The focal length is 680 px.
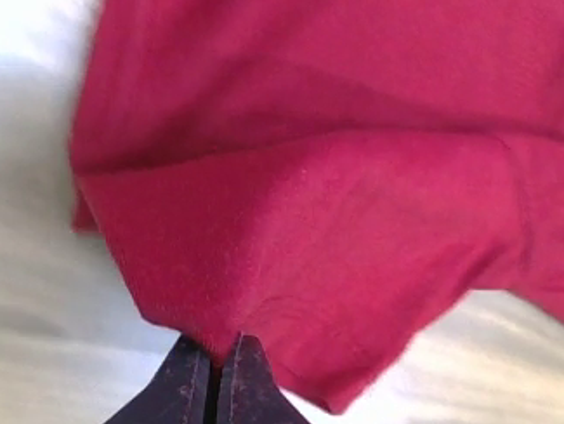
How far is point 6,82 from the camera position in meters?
0.203

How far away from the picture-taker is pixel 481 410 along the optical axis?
29.8cm

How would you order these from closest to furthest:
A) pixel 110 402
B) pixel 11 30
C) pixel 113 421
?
1. pixel 113 421
2. pixel 11 30
3. pixel 110 402

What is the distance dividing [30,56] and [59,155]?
0.031 meters

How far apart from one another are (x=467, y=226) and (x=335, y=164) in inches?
2.67

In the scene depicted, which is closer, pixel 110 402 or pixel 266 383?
pixel 266 383

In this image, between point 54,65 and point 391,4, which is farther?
point 391,4

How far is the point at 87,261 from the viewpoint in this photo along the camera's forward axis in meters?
0.220

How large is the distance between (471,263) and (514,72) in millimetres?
76

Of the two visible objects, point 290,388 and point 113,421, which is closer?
point 113,421

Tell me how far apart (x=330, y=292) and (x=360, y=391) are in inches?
1.70

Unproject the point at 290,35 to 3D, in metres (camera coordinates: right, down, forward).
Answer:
(0.003, -0.059, 0.234)

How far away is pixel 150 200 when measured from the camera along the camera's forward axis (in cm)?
20.1

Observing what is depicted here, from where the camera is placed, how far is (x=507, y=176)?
0.270 m

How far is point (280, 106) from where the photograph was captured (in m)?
0.235

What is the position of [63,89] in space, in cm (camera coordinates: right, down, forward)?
(-6.8, -3.8, 21.0)

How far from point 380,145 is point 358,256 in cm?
4.0

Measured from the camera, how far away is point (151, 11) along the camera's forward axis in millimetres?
215

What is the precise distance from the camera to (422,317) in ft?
0.868

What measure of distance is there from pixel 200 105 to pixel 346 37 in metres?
0.058

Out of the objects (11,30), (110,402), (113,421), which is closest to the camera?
(113,421)

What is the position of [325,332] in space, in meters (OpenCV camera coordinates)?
(0.016, 0.045, 0.252)

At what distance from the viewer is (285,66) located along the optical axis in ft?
0.771
